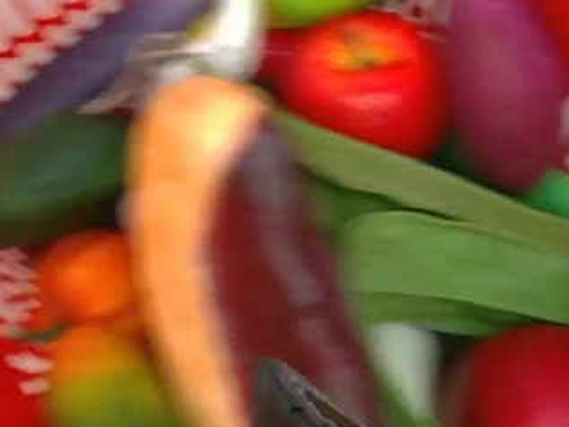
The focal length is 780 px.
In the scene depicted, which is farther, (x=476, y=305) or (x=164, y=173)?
(x=476, y=305)

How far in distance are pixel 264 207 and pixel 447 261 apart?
92 millimetres

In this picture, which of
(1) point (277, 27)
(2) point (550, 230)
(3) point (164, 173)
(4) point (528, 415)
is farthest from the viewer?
(1) point (277, 27)

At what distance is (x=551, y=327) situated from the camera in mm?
330

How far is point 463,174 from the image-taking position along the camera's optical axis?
372 mm

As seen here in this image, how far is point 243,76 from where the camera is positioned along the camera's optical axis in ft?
1.28

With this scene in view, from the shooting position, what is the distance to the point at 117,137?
363 mm

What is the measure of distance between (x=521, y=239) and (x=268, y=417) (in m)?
0.22

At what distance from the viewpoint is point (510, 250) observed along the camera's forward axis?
0.33 meters

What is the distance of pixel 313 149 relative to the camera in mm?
333

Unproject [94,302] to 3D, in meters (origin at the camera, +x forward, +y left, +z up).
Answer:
(0.349, 0.088, -0.041)

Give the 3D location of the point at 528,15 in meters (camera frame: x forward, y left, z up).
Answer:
(0.342, -0.095, 0.079)

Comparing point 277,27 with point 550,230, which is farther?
point 277,27

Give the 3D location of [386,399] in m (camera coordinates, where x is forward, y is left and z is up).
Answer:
(0.270, -0.033, -0.063)

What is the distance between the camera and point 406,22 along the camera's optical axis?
1.252ft

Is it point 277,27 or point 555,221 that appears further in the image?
point 277,27

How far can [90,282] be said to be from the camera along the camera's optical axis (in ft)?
1.16

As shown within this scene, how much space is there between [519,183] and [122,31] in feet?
0.66

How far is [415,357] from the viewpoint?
0.36 meters

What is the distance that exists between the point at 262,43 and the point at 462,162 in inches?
4.42

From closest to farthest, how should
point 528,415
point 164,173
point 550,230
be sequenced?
point 164,173 < point 528,415 < point 550,230

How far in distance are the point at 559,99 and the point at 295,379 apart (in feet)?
0.82

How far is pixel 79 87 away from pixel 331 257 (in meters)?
0.18
